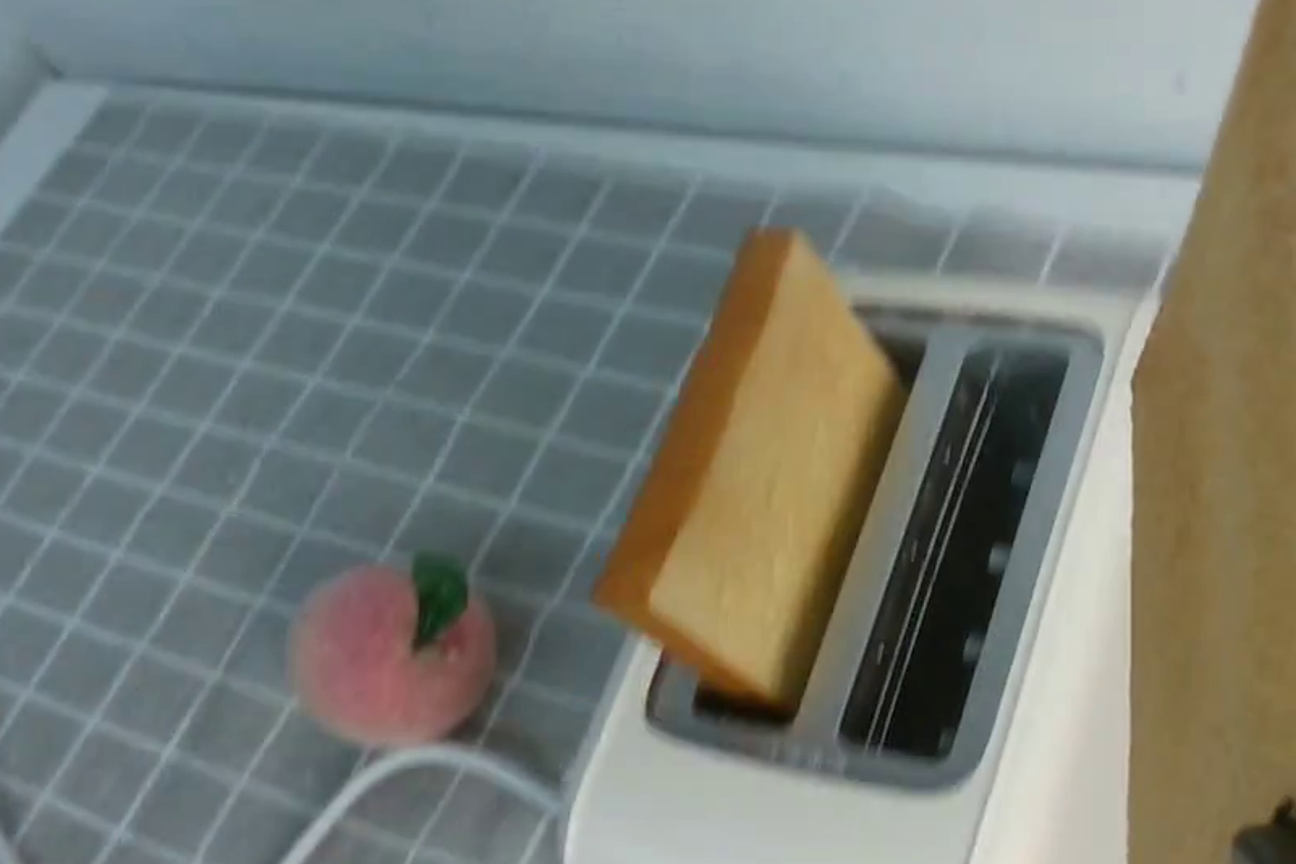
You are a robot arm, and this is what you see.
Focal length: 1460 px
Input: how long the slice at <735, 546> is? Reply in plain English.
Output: I'd say 105 mm.
